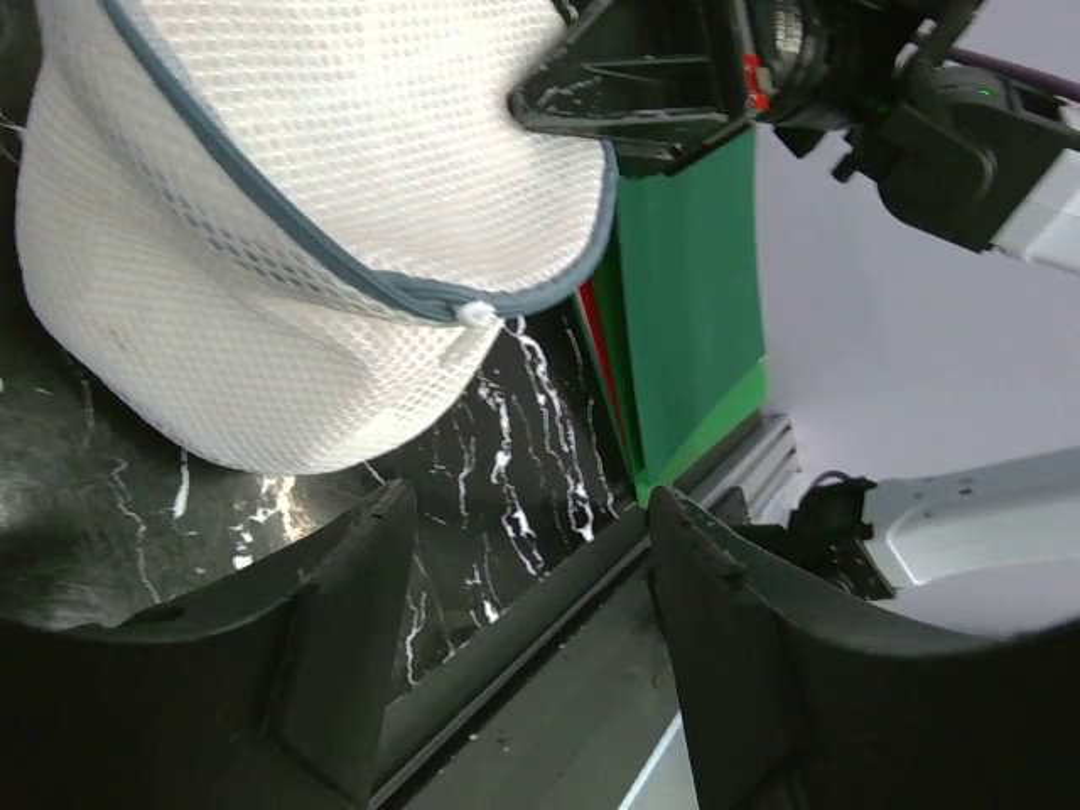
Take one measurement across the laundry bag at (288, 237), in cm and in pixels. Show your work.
Physical span ≈ 17.1 cm
Opposite edges: (17, 237), (608, 237)
Span in pixels = 608 - 17 = 591 px
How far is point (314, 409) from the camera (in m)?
0.196
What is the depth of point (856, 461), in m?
0.783
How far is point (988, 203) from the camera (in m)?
0.286
